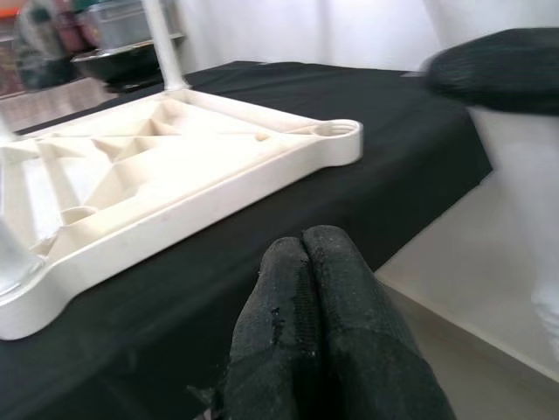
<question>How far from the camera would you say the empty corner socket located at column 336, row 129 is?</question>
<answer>About 39.7 cm.</answer>
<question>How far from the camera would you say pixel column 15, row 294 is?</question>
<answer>About 25.9 cm.</answer>
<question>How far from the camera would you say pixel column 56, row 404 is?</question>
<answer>About 22.8 cm.</answer>
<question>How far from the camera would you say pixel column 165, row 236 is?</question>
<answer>About 32.0 cm.</answer>
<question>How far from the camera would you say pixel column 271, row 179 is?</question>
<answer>About 36.4 cm.</answer>
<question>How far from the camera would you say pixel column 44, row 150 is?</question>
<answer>About 57.7 cm.</answer>
